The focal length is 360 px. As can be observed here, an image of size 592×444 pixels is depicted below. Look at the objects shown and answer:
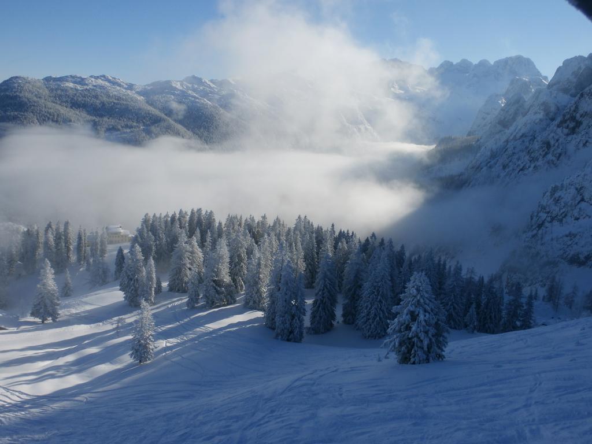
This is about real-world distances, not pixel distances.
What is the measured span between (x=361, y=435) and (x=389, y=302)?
35.6 m

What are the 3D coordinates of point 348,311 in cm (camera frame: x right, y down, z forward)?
(748, 1277, 5166)

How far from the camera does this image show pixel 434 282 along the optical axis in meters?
55.4

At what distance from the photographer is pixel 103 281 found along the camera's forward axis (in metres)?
78.6

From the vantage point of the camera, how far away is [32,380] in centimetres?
2823

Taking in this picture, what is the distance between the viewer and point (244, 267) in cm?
6166

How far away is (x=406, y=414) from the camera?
13039mm

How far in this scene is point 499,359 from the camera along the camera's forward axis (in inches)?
719

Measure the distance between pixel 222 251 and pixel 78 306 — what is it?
25424 millimetres

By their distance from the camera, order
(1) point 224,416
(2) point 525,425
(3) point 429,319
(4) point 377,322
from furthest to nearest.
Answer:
(4) point 377,322 > (3) point 429,319 > (1) point 224,416 > (2) point 525,425

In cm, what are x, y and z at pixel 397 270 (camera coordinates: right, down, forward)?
(1715, 816, 6106)

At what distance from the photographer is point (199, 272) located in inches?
2167

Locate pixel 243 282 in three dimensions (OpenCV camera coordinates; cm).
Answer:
(-906, 1045, 6191)

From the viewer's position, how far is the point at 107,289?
66.9 meters

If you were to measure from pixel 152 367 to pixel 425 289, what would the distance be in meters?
24.1

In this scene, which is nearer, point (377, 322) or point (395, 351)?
point (395, 351)

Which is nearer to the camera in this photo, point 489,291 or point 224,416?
point 224,416

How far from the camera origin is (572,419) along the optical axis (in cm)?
1095

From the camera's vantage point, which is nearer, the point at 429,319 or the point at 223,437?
the point at 223,437

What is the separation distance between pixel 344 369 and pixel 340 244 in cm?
4654

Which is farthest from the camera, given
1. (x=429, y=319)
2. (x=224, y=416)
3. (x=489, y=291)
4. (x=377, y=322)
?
(x=489, y=291)

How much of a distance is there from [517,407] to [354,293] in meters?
39.8

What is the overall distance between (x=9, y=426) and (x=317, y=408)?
17.5 metres
